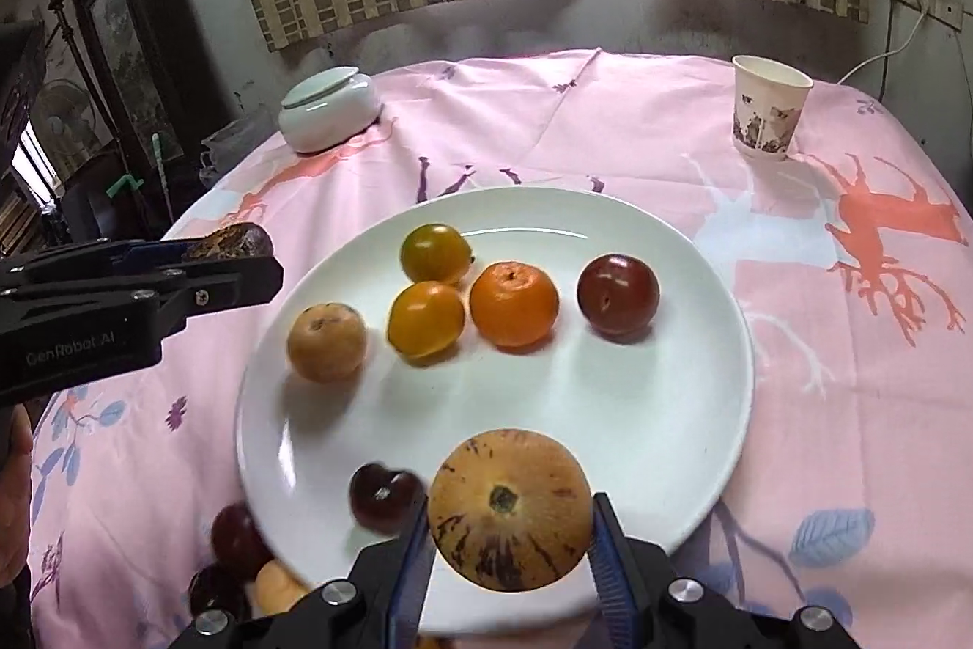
Identify the one closer to the camera: the green-yellow fruit seen at (434, 254) or the dark plum seen at (618, 295). Reply in plain English.
Between the green-yellow fruit seen at (434, 254) and the dark plum seen at (618, 295), the one closer to the camera is the dark plum.
width check, the dark plum seen at (618, 295) vs 2.4 centimetres: is it wider
yes
camera to the pink worktop seen at (886, 390) distance pls
Reply in plain English.
The pink worktop seen at (886, 390) lies at roughly 17.6 centimetres from the camera.
